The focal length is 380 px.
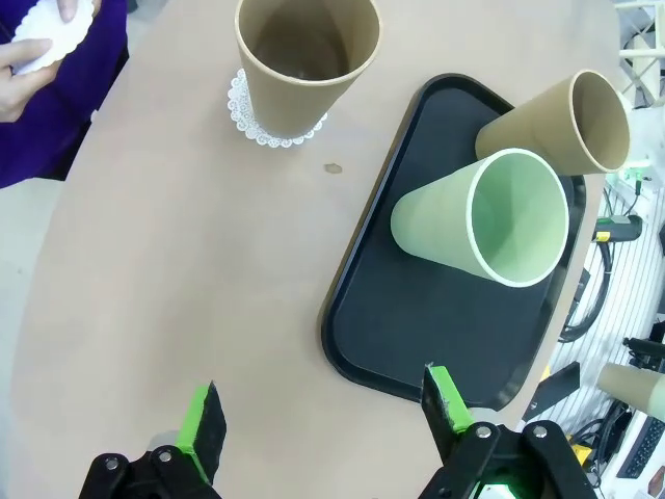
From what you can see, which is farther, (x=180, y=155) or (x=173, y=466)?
(x=180, y=155)

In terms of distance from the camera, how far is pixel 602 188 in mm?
428

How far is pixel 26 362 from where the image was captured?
27.9 cm

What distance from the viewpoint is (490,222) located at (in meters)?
0.295

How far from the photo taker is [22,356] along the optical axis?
0.914 feet

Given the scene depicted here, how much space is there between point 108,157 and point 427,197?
0.278m

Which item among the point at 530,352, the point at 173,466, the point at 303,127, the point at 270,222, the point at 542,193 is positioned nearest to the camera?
the point at 173,466

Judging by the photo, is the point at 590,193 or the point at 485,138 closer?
the point at 485,138

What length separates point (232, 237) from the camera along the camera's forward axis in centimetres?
32.4

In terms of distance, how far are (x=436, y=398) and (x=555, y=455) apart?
0.156 feet

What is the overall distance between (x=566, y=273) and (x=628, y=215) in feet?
1.284

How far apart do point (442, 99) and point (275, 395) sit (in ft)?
1.118

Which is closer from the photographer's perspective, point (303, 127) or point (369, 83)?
point (303, 127)

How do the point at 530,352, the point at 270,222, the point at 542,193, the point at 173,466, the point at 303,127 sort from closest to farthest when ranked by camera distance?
the point at 173,466
the point at 542,193
the point at 303,127
the point at 270,222
the point at 530,352

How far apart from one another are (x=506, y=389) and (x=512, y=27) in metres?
0.457

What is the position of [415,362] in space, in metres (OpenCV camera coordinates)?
(0.088, 0.106, 0.362)

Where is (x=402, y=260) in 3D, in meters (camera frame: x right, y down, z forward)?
(0.072, 0.004, 0.354)

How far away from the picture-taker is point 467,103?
14.42 inches

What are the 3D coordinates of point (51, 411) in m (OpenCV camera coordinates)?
(-0.280, 0.157, 0.286)

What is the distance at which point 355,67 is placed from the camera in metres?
0.231

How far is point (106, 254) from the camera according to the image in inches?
11.75

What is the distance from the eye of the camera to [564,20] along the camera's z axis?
413 mm

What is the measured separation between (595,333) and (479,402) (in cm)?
43.9
